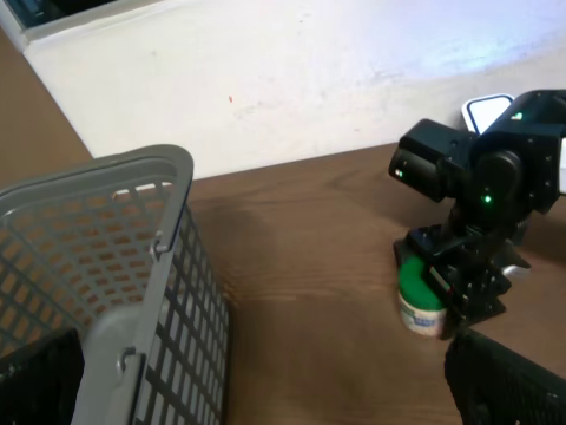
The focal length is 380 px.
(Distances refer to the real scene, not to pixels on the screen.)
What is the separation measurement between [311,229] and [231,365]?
0.263 metres

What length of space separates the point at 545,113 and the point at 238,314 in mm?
446

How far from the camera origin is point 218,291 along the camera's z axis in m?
0.504

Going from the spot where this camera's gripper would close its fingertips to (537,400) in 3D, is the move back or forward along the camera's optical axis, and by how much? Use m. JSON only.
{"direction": "back", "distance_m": 0.027}

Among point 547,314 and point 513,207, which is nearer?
point 513,207

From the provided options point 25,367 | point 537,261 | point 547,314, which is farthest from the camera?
point 537,261

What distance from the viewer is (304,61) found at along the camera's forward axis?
0.687 m

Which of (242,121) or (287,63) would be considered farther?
(242,121)

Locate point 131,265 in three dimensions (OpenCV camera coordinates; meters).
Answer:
(-0.221, 0.076, 0.544)

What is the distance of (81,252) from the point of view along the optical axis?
1.681 ft

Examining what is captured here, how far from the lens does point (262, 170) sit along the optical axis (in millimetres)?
830

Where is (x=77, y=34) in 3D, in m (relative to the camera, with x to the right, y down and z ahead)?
(-0.365, -0.314, 0.651)

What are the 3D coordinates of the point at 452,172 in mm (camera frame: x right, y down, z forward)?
(149, -35, 348)

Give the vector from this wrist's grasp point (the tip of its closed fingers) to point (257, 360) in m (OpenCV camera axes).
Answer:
(-0.028, 0.166, 0.420)

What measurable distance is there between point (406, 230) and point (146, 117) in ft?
1.760

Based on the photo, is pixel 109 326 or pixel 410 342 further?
pixel 109 326

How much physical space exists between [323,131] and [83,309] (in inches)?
21.30

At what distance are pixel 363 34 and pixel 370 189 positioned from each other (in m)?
0.265

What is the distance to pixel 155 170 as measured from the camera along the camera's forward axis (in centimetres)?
42.2

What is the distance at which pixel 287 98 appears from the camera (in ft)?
2.403

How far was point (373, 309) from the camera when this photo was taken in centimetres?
53.4

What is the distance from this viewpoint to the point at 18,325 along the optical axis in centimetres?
45.5

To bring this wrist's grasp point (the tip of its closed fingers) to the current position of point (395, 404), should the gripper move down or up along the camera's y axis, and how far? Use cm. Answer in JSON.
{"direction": "down", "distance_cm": 18.5}

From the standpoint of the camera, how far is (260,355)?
20.46 inches

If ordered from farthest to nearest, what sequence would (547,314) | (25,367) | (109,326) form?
1. (109,326)
2. (547,314)
3. (25,367)

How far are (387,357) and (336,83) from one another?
1.565 ft

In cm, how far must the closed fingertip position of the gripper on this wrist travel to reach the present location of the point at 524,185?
28.3
